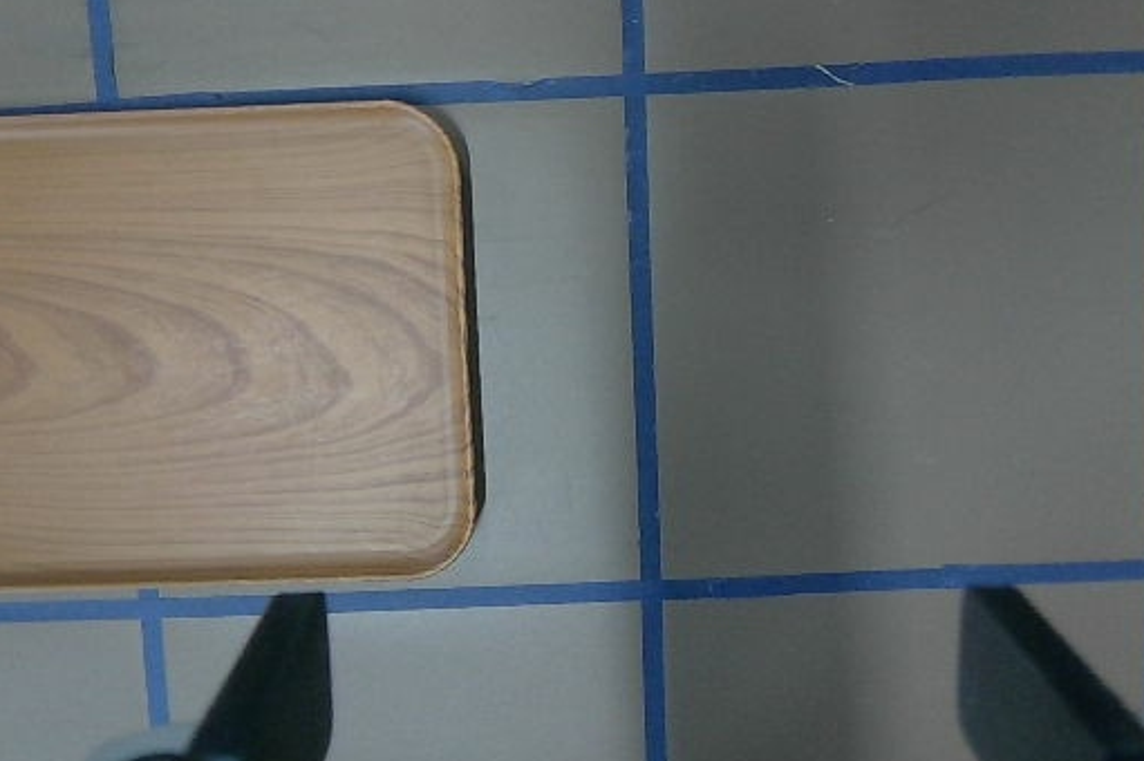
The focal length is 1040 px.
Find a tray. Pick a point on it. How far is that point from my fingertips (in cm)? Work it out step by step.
Where the fingertips would meet: at (636, 615), depth ≈ 16.0 cm
Tray: at (151, 345), depth ≈ 49.0 cm
Forward = object depth - fingertip depth = 49.0 - 16.0 = 33.0 cm
Right of the fingertips ≈ -20.4 cm
Down from the fingertips ≈ -0.9 cm
Distance = sqrt(forward^2 + right^2 + down^2) = sqrt(33.0^2 + (-20.4)^2 + (-0.9)^2) = 38.8 cm
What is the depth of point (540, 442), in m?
0.494
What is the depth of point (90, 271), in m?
0.487
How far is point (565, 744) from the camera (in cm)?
50.8
